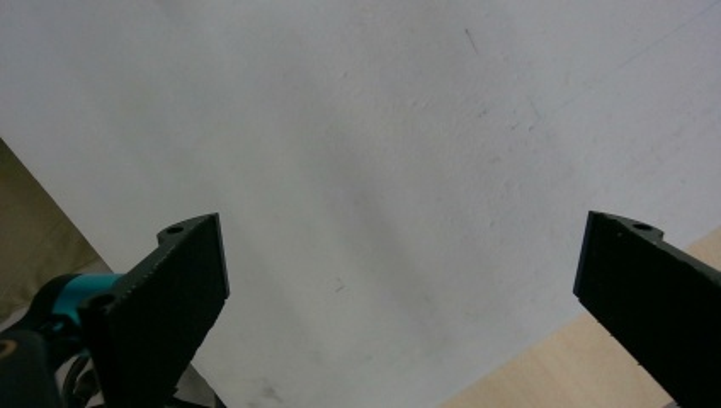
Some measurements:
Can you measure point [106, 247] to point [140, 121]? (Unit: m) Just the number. 0.073
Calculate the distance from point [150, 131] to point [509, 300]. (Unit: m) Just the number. 0.227
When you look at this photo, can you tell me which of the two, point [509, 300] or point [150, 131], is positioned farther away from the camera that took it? point [509, 300]
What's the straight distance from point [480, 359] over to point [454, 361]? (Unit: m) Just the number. 0.016
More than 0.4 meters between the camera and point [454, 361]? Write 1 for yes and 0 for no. 0
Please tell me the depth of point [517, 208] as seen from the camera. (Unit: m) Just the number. 0.216
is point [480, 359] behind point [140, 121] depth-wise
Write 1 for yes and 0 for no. 1
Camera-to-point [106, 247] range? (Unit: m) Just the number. 0.203
